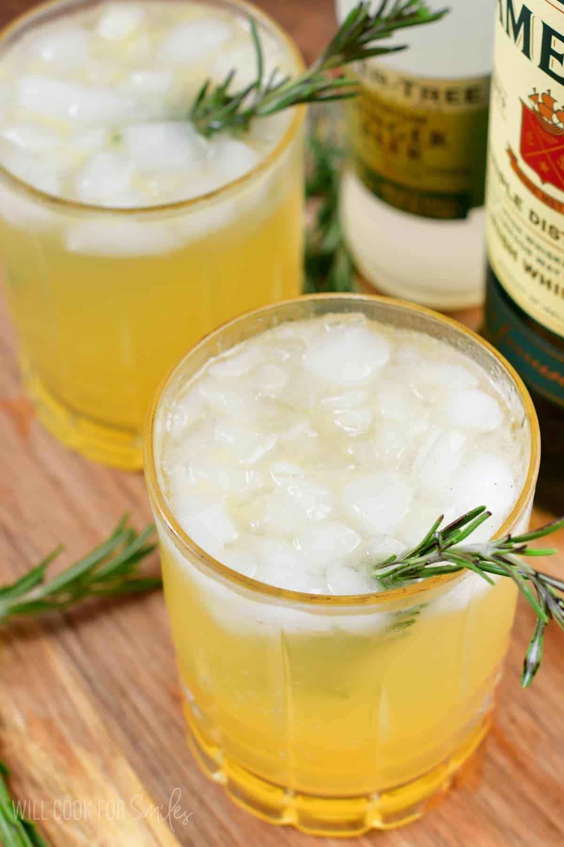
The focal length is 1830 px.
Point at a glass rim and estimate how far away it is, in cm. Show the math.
Position in the image: (333, 598)
Opposite edges: (154, 507), (536, 428)
Apparent size = sqrt((536 - 154)^2 + (507 - 428)^2) = 390 px
Actual size ≈ 8.3 cm
Distance = focal length * actual size / apparent size = 1830 * 8.3 / 390 = 38.9 cm
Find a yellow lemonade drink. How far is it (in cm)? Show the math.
Position in the image: (311, 541)
Opposite edges: (328, 834), (345, 296)
Apparent size = sqrt((345 - 328)^2 + (834 - 296)^2) = 538 px
Actual size ≈ 12.2 cm
Distance = focal length * actual size / apparent size = 1830 * 12.2 / 538 = 41.5 cm
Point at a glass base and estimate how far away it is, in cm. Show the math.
Position in the image: (334, 807)
Opposite edges: (202, 769), (443, 792)
Apparent size = sqrt((443 - 202)^2 + (792 - 769)^2) = 242 px
Actual size ≈ 5.9 cm
Distance = focal length * actual size / apparent size = 1830 * 5.9 / 242 = 44.6 cm
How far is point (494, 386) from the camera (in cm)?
42.9
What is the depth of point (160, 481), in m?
0.410
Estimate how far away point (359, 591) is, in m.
0.388
